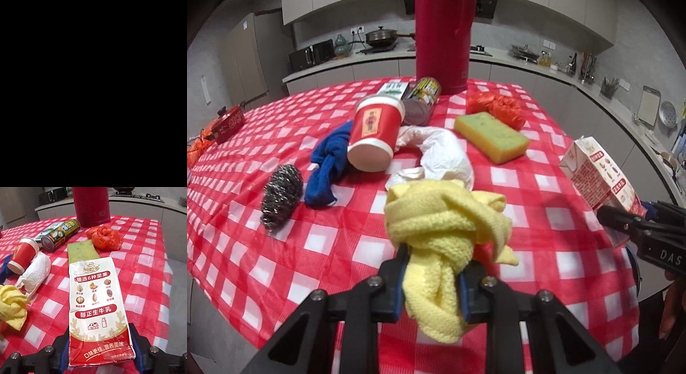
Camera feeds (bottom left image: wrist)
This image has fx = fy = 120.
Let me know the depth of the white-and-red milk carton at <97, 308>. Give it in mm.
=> Approximately 101 millimetres.
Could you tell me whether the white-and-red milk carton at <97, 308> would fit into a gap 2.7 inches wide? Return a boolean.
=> True
